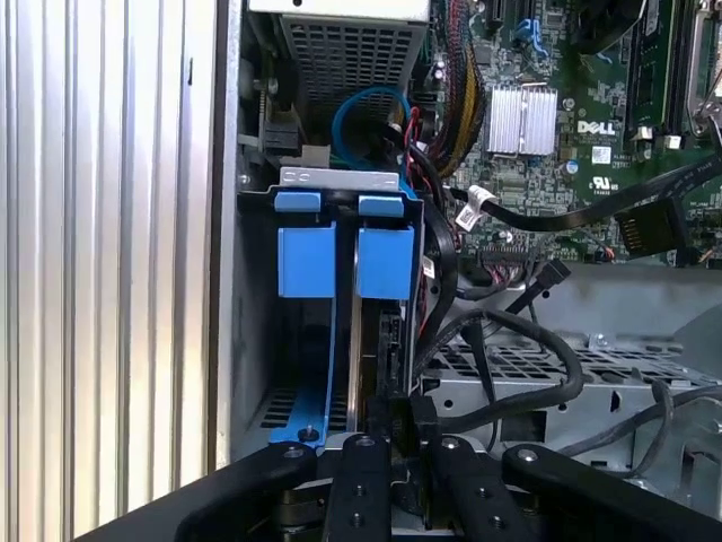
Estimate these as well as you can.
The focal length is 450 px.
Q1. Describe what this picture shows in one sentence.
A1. A black robotic gripper reaches into an open computer case containing blue plastic parts, black cables and a green circuit board, with a ridged silvery surface to the left.

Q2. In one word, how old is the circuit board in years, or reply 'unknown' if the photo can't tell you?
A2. Unknown

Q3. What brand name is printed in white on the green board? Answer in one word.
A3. Dell

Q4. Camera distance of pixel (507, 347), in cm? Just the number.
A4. 31

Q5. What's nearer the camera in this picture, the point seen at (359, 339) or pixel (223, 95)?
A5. pixel (223, 95)

